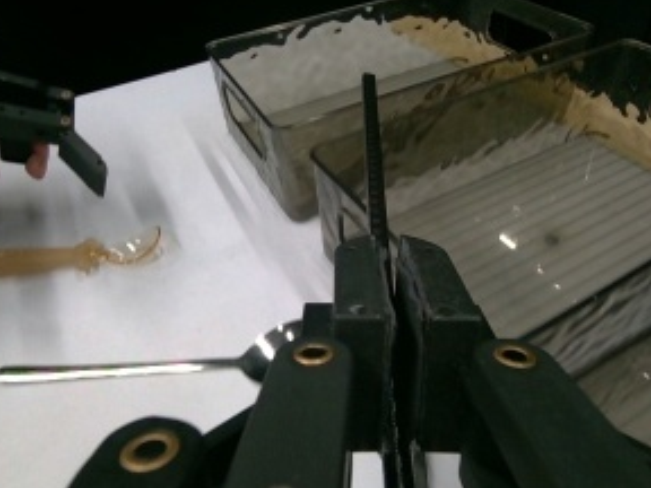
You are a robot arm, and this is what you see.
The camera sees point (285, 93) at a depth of 45 centimeters.
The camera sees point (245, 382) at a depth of 26 centimeters.
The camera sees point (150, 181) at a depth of 40 centimeters.
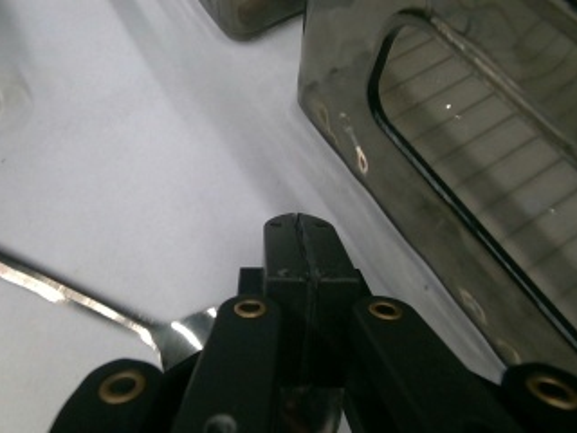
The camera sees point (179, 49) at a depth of 15 centimeters.
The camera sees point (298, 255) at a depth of 8 centimeters.
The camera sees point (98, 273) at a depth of 11 centimeters.
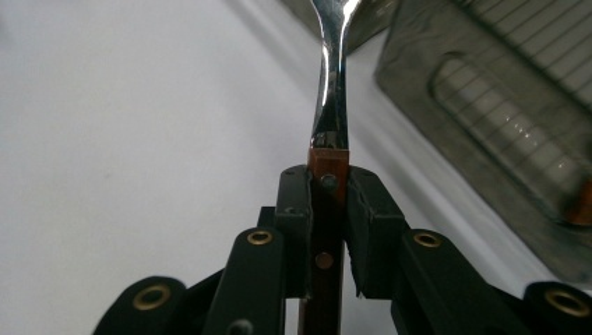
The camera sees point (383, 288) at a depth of 7 centimeters.
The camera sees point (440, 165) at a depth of 17 centimeters.
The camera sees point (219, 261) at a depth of 16 centimeters.
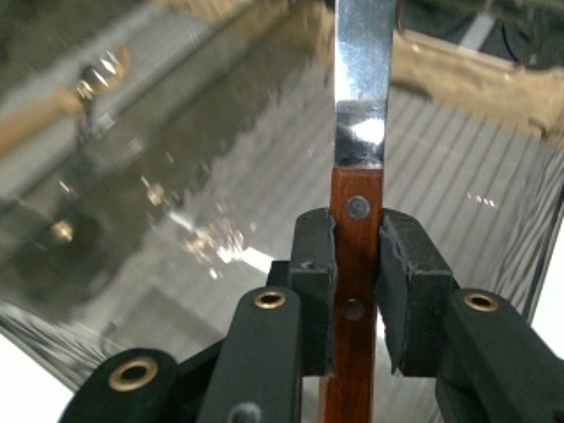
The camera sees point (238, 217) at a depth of 22 centimeters.
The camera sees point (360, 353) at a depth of 9 centimeters.
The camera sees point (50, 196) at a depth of 16 centimeters.
